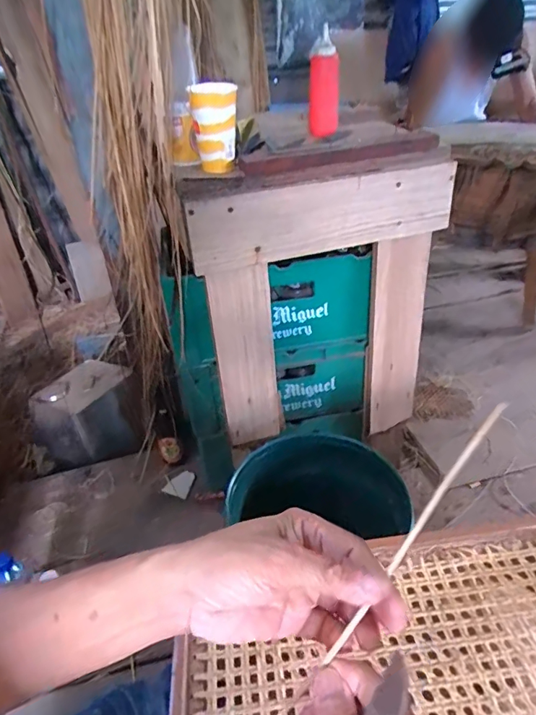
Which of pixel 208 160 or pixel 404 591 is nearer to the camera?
pixel 404 591

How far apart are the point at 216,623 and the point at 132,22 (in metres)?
0.78

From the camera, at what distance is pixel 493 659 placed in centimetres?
45.8

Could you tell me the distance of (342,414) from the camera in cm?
111.9

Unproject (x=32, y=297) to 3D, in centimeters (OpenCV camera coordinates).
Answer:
(-117.7, -29.7, 230.7)

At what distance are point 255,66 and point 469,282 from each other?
1.37 metres

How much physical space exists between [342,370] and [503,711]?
0.70 metres

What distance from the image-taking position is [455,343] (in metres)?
1.70

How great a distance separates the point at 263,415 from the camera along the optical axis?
0.98m

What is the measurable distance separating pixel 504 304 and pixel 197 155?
5.428 ft

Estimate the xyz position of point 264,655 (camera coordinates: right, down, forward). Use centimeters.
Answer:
(-0.4, 30.7, 47.6)

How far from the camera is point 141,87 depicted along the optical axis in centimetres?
69.5

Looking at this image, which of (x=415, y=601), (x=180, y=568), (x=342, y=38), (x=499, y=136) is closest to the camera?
(x=180, y=568)

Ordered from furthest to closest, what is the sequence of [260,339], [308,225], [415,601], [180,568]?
[260,339] → [308,225] → [415,601] → [180,568]

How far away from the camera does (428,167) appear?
31.73 inches

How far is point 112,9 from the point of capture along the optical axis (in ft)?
2.14

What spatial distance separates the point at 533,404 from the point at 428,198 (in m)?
0.86

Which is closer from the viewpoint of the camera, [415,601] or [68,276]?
[415,601]

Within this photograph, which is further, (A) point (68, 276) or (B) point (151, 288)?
(A) point (68, 276)

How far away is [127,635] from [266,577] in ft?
0.34

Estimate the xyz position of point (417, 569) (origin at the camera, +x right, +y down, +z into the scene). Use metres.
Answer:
(0.171, 0.243, 0.530)

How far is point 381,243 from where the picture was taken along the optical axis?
85.7cm

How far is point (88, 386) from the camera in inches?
55.79
